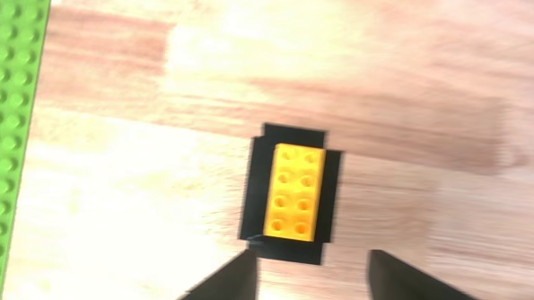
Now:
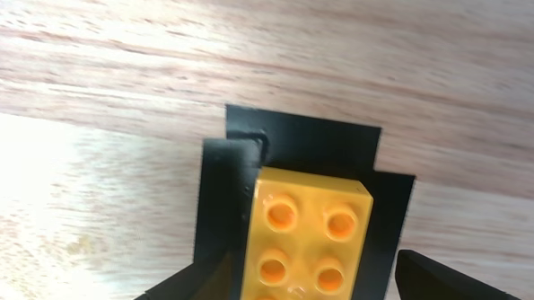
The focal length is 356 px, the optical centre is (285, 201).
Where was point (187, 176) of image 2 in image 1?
[245, 152]
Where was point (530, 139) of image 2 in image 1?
[389, 135]
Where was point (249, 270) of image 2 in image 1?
[274, 180]
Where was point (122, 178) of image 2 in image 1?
[215, 154]
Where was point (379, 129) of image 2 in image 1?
[325, 131]
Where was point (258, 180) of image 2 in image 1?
[277, 145]
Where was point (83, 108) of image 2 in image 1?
[202, 124]
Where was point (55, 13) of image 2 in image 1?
[196, 88]
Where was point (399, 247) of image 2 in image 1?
[338, 183]
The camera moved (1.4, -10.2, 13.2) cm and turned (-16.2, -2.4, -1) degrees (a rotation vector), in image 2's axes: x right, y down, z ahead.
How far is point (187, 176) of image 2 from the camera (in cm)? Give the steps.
In image 1: (245, 152)
Lens distortion: small
With the camera's turn undone = (245, 152) rotated by (16.2, 2.4, 1) degrees = (259, 42)
Shift in y = 42 - 176 = -134 px
Pixels from centre = 42 - 201 = -159 px
Depth = (focal length × move down - pixels from centre × move ahead) / shift = (356 × (-10.2) - (-159) × 13.2) / (-134) = (-3631.2 - (-2098.8)) / (-134) = -1532.4 / (-134) = 11.4 cm
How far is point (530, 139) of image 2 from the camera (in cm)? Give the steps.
In image 1: (389, 135)
Lens distortion: small
With the camera's turn undone = (389, 135) rotated by (16.2, 2.4, 1) degrees = (419, 22)
Shift in y = 22 - 139 = -117 px
Pixels from centre = 22 - 201 = -179 px
Depth = (focal length × move down - pixels from centre × move ahead) / shift = (356 × (-10.2) - (-179) × 13.2) / (-117) = (-3631.2 - (-2362.8)) / (-117) = -1268.4 / (-117) = 10.8 cm
